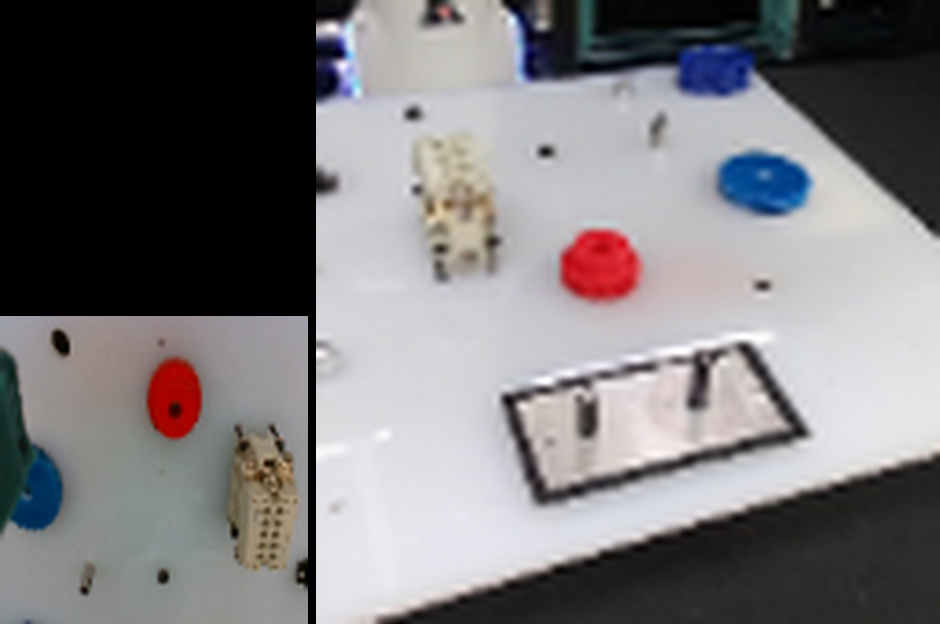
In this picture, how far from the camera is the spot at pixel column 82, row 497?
27.4 cm
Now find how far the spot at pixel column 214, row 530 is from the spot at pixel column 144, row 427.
12.5 cm
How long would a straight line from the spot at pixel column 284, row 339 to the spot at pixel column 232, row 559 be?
22.7 cm
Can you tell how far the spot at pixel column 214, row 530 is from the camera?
27.7 cm
